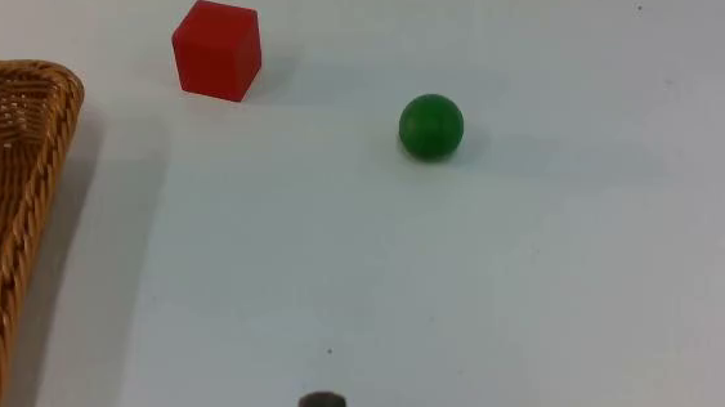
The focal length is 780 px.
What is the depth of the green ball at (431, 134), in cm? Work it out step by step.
Physical span ≈ 4.5 cm
Endpoints: (431, 94), (431, 161)
Span in pixels = 161 - 94 = 67 px
Distance from the camera = focal length * physical span / span in pixels = 780 * 4.5 / 67 = 52.4 cm
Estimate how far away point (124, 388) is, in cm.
42.9
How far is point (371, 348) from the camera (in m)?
0.44
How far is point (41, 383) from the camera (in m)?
0.43
